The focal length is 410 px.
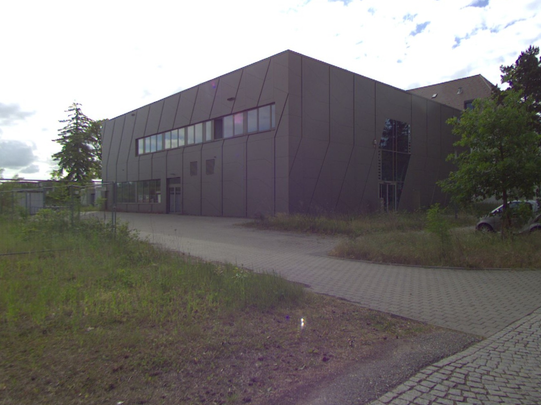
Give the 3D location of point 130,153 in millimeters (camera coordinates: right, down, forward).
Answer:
(-13957, -4705, 40053)

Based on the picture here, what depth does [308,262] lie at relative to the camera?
30.7 feet

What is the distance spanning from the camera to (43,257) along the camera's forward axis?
9.34 metres

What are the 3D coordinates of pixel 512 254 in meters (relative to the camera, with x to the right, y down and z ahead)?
(5.65, 1.16, 9.90)

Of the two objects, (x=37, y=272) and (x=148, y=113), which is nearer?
(x=37, y=272)

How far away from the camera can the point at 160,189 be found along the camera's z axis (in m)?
35.6

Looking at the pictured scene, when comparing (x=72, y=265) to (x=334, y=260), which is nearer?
(x=72, y=265)

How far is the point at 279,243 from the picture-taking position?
13.1 metres

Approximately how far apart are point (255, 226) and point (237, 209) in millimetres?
8844

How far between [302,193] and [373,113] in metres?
9.68

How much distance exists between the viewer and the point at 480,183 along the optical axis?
1463cm

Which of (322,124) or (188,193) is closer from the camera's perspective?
(322,124)

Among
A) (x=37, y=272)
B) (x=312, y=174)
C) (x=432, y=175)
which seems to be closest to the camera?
(x=37, y=272)

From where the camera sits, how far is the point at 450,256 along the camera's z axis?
1020cm

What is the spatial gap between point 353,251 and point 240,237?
5.15 meters

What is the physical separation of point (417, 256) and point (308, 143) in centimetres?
1634

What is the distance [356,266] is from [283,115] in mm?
16892

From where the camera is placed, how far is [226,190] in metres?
28.8

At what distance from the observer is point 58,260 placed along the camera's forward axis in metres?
8.40

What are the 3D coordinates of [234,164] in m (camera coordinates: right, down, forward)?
(-2.48, -2.52, 28.08)

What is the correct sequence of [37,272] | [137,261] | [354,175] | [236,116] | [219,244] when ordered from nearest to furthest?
[37,272] < [137,261] < [219,244] < [354,175] < [236,116]

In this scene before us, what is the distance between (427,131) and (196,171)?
20464 millimetres

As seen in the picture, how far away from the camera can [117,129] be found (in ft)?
139
